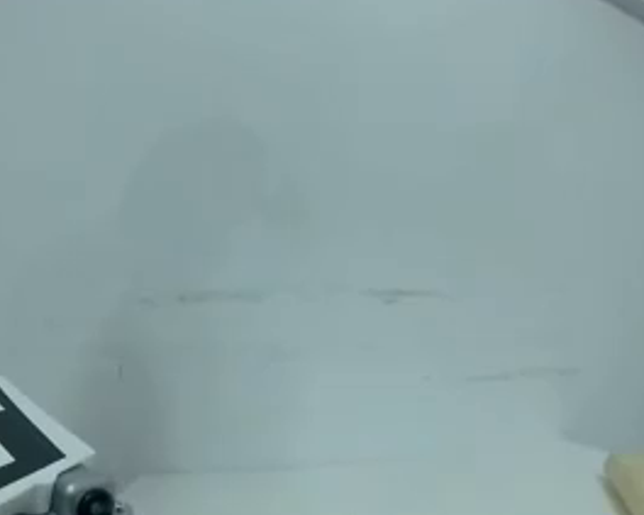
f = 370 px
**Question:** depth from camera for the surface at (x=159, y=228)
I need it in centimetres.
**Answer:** Approximately 62.0 centimetres.

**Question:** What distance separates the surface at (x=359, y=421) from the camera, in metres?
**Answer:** Approximately 0.568 metres.

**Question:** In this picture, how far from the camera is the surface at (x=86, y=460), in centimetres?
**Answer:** Approximately 13.6 centimetres.

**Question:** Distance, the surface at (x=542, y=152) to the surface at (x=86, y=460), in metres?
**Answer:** Approximately 0.949 metres.

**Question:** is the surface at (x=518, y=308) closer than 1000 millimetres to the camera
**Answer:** Yes.

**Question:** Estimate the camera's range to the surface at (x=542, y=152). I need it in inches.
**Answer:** Approximately 30.8 inches.

